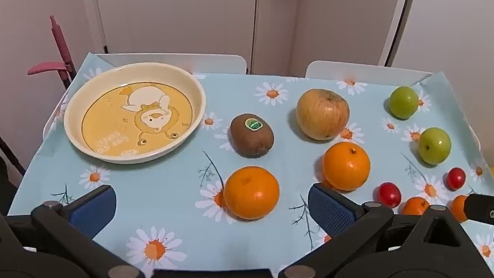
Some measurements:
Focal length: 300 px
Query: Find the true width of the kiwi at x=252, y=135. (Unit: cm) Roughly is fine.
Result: 5 cm
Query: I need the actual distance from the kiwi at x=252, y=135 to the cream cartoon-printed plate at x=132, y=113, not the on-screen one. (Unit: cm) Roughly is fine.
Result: 18 cm
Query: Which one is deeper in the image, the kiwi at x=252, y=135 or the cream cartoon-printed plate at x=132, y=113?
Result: the cream cartoon-printed plate
